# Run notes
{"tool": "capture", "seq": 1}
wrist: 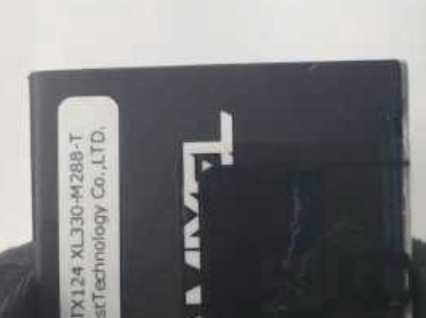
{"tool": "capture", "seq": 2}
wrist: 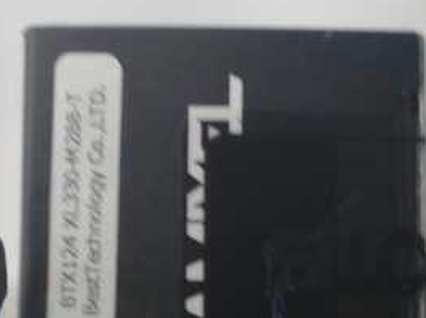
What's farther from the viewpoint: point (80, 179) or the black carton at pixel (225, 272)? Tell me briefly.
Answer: It's point (80, 179).
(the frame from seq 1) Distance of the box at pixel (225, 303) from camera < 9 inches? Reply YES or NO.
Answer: YES
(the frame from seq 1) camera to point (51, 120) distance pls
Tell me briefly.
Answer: It's 5.5 inches away.
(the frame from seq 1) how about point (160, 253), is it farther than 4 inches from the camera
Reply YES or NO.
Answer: YES
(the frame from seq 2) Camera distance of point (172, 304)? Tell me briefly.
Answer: 4.8 inches from the camera.
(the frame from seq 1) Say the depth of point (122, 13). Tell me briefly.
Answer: Somewhere near 7.7 inches.
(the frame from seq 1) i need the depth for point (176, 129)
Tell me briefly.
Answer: 5.5 inches from the camera.
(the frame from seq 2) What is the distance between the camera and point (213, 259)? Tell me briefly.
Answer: Around 4.8 inches.
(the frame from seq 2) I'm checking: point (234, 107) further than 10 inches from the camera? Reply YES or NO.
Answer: NO
